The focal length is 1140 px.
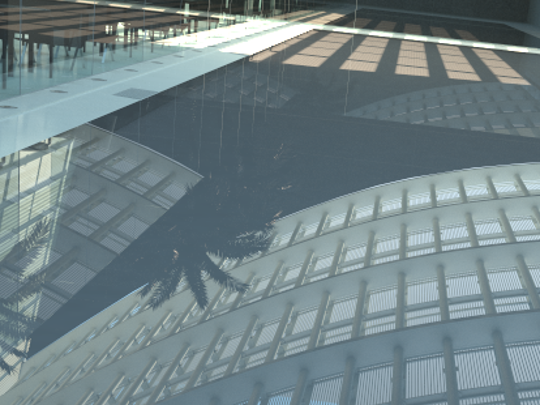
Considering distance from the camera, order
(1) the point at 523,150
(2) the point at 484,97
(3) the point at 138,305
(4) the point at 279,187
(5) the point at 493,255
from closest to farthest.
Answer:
(3) the point at 138,305 → (5) the point at 493,255 → (4) the point at 279,187 → (1) the point at 523,150 → (2) the point at 484,97

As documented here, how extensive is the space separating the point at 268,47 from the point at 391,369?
20764 mm

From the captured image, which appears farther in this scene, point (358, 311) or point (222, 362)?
point (358, 311)

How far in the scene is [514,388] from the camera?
15.2ft

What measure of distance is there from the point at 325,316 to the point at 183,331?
773 mm

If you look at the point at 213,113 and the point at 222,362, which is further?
the point at 213,113

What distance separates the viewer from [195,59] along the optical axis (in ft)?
64.4

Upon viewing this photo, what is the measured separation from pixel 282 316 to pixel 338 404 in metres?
1.14

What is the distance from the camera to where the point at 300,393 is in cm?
434

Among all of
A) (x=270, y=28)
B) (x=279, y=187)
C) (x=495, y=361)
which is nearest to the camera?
(x=495, y=361)

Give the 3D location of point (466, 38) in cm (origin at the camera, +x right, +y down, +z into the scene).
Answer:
(634, -517, 3784)

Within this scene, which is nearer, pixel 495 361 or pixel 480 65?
pixel 495 361

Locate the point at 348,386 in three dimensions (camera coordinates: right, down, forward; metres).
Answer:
(0.31, 0.73, 4.48)

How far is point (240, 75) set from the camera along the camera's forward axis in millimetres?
17912

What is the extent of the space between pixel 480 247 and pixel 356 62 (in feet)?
54.2

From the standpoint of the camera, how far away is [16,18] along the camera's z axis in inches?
473

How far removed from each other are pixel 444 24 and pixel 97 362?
34.5 metres

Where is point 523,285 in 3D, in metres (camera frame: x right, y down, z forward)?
(1.44, 0.46, 6.41)

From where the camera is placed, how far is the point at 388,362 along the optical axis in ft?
15.8

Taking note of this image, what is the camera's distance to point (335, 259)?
6.61 metres

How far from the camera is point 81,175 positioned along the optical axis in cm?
843

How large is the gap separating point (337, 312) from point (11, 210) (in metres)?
2.49

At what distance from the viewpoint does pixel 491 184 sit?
388 inches
